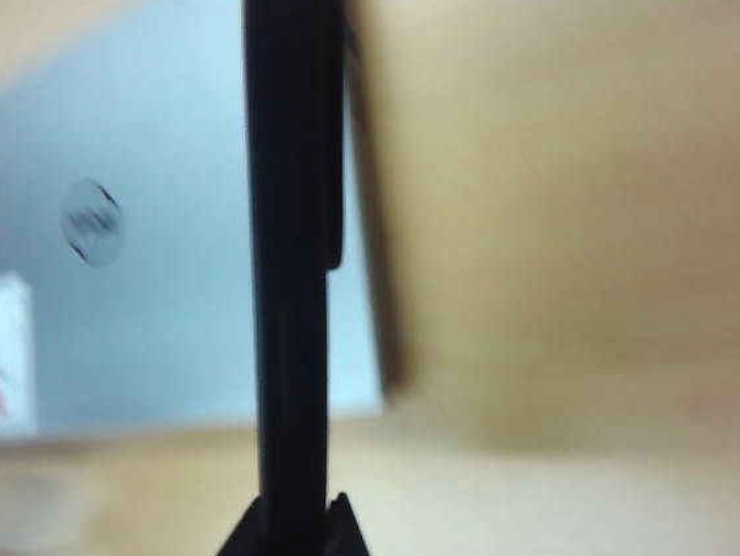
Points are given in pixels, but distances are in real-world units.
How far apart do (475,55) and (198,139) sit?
13.5cm

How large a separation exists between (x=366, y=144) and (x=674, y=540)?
0.19 metres

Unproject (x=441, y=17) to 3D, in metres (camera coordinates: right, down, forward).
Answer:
(0.029, -0.107, 0.250)

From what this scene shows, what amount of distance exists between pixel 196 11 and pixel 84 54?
0.283ft

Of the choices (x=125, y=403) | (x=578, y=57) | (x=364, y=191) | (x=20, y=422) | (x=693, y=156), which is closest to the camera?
(x=693, y=156)

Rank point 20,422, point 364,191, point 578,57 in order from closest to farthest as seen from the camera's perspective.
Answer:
point 578,57 < point 364,191 < point 20,422

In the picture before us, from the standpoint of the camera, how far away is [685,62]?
0.20 meters

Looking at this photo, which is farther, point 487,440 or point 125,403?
point 125,403

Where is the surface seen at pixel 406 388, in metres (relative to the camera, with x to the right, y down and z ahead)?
(0.015, 0.046, 0.247)

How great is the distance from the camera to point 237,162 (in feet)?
0.90

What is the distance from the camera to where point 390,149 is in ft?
0.85

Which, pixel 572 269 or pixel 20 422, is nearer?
pixel 572 269

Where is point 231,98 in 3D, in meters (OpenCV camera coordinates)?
(-0.064, -0.083, 0.279)

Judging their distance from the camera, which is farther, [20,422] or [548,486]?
[20,422]

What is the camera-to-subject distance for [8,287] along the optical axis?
35.9 centimetres

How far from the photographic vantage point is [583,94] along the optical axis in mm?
219

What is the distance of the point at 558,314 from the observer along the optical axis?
0.22m

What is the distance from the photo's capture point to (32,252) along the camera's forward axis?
349 mm

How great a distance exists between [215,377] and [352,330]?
0.257 ft

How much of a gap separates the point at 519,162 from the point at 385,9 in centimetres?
9.5

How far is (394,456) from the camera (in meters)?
0.25

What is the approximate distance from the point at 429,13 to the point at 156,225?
0.535 feet

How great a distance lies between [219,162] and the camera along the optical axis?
0.28 m
